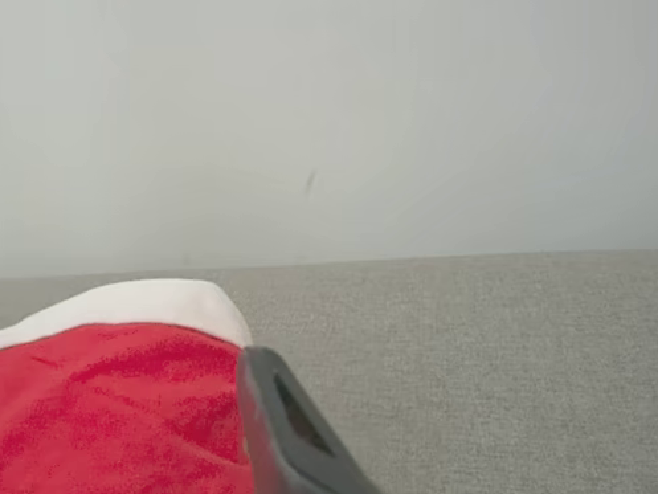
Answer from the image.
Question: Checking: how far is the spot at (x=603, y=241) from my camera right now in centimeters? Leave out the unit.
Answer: 57

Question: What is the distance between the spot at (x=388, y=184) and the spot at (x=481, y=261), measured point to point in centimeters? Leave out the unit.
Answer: 17

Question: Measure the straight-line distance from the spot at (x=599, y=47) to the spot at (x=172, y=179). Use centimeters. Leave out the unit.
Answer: 32

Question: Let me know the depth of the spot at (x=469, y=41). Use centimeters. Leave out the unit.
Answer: 53

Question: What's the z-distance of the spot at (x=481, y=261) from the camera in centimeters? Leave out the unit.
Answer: 42

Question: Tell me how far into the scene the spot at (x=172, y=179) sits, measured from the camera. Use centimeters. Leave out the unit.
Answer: 58

